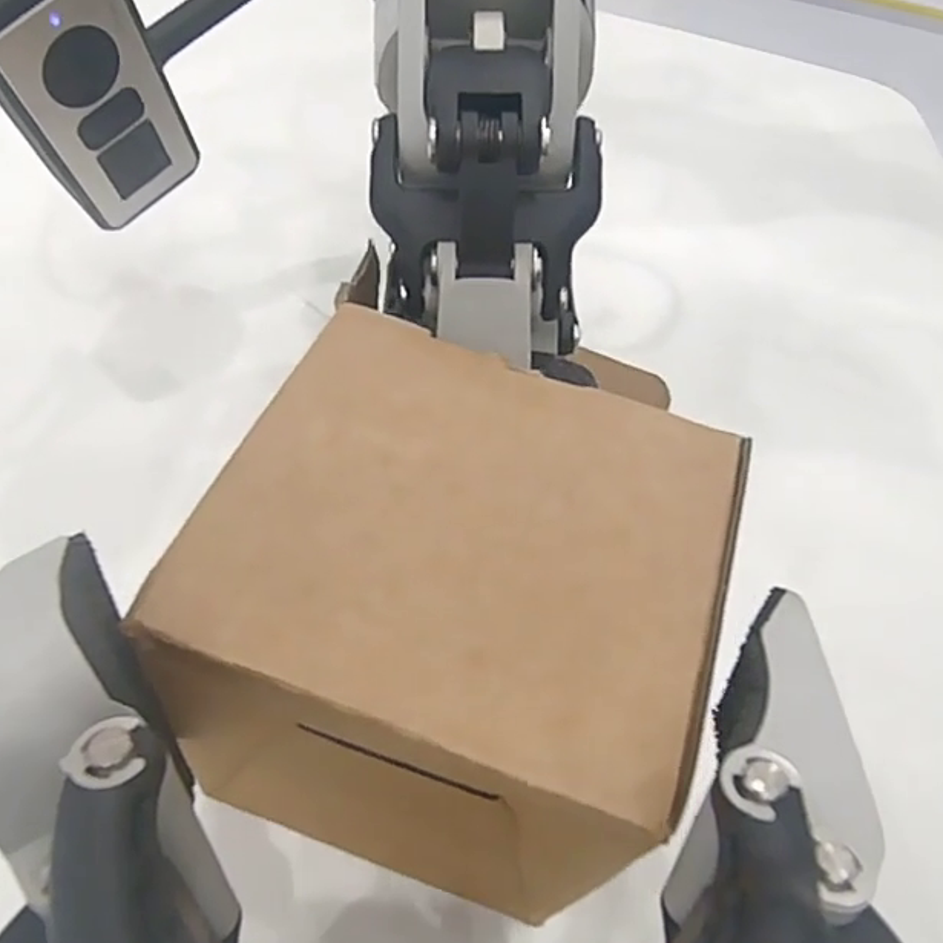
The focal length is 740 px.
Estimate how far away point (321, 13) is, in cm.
39.7
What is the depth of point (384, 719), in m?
0.095
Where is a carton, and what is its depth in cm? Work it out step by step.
Location: (446, 588)
Edge pixels: (204, 495), (708, 697)
Span in pixels = sqrt((708 - 204)^2 + (697 - 495)^2) = 543 px
Real span: about 8.0 cm
Distance from the camera = focal length * real span / span in pixels = 740 * 8.0 / 543 = 10.9 cm
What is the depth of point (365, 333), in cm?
14.3
